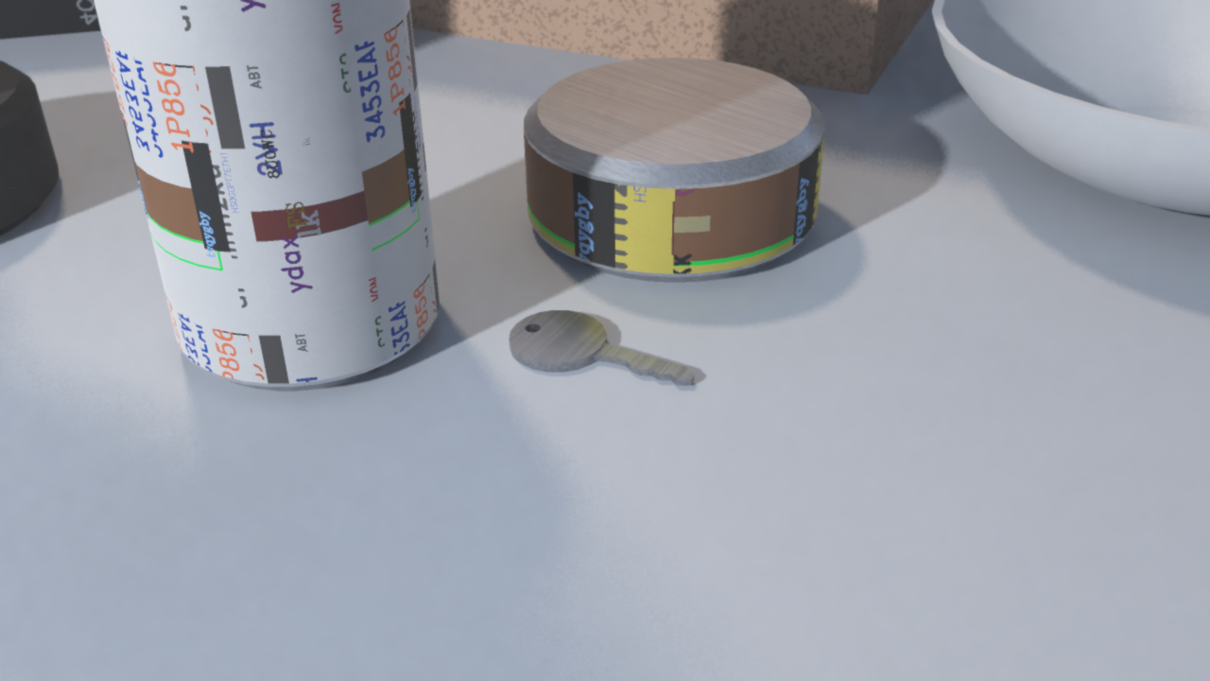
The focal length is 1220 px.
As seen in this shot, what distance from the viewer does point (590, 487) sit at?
0.260m

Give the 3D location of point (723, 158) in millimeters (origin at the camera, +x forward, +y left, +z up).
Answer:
(315, -31, 47)

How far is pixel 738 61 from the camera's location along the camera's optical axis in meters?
0.455

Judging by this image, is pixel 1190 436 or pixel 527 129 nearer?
pixel 1190 436

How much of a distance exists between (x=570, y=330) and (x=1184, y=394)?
146 mm

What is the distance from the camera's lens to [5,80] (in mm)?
367

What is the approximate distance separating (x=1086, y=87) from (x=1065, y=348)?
0.163 meters

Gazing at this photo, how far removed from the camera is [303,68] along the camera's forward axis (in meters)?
0.247

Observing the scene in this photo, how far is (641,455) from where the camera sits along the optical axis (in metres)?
0.269

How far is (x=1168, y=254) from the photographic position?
34.1 centimetres

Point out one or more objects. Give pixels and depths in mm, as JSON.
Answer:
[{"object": "key", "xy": [580, 347], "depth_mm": 300}]

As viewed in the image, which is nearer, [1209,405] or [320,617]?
[320,617]

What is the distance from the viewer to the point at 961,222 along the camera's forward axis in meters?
0.358

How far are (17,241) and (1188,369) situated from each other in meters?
0.319

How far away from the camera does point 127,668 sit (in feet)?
0.720

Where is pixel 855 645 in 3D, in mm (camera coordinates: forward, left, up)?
(222, -46, -55)

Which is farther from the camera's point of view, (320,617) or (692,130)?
(692,130)

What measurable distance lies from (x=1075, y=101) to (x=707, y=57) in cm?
16.8
